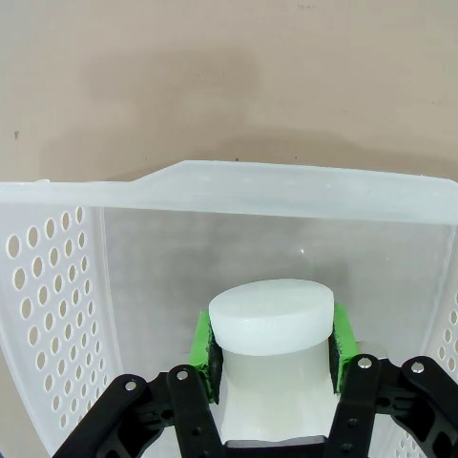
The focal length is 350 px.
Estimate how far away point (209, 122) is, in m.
0.15
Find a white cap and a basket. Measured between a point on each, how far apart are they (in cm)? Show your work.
White cap: at (270, 317), depth ≈ 12.2 cm
Basket: at (100, 272), depth ≈ 16.4 cm
Offset in the image plane ≈ 8.6 cm
Depth offset = 16.4 − 12.2 = 4.2 cm
Straight-line distance = √(offset in the image plane² + depth offset²) = √(8.6² + 4.2²) = 9.6 cm
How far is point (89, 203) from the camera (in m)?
0.08
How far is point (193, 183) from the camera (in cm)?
7.9
